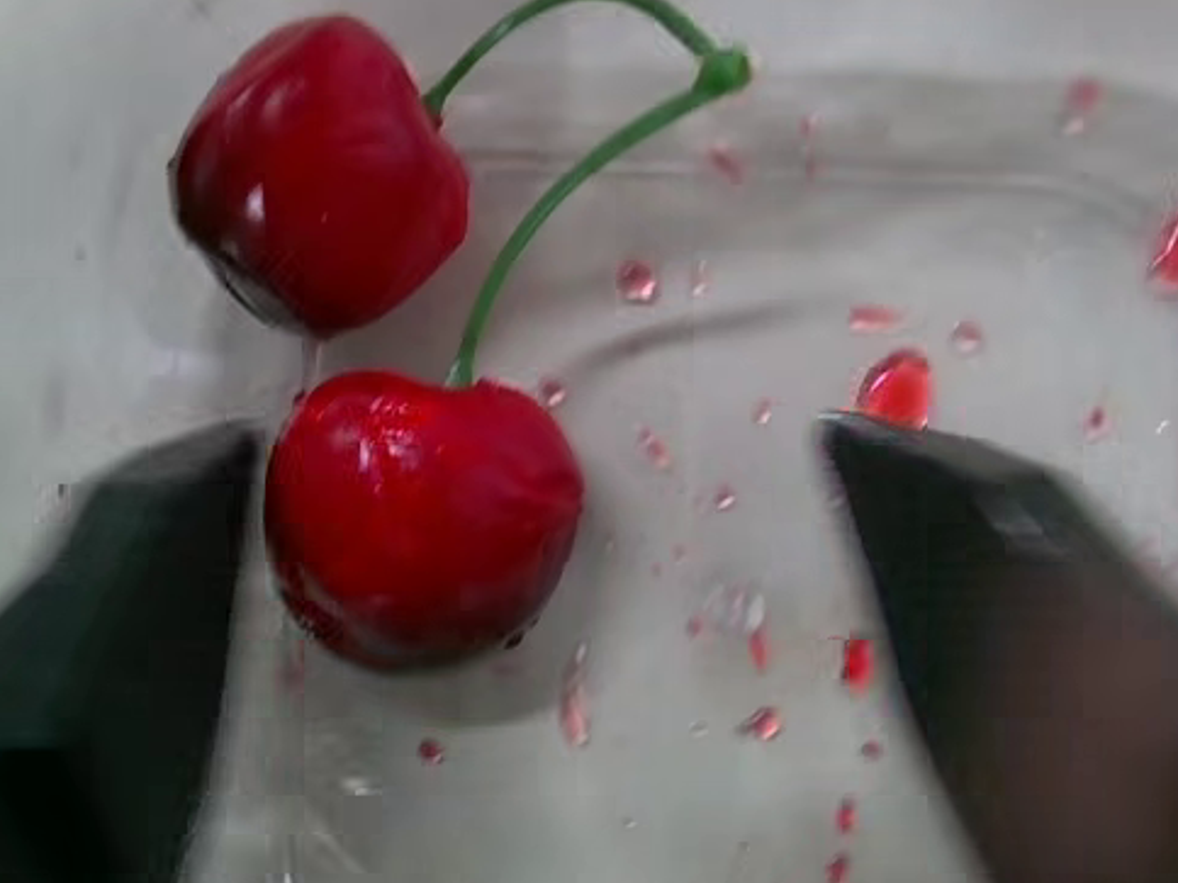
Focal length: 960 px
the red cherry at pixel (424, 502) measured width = 31 mm
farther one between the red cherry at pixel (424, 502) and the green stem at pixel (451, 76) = the green stem
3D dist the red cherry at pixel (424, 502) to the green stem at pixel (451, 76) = 54 mm
